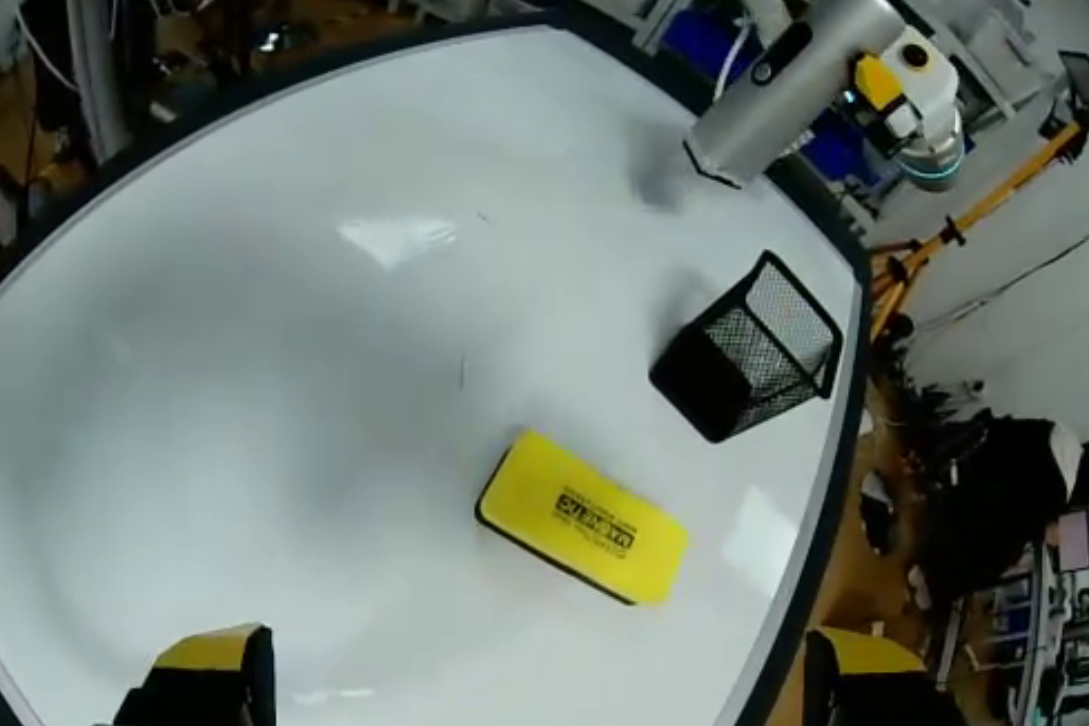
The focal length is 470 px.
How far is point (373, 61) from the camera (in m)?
0.338
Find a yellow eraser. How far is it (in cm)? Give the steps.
Pixel: (551, 502)
Edges: (562, 566), (611, 479)
Apparent span = √((611 − 562)² + (566 − 479)²) = 100 px
True span ≈ 5.0 cm
Depth = focal length × true span / apparent span = 470 × 5.0 / 100 = 23.5 cm
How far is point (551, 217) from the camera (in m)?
0.331
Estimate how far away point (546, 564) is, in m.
0.241
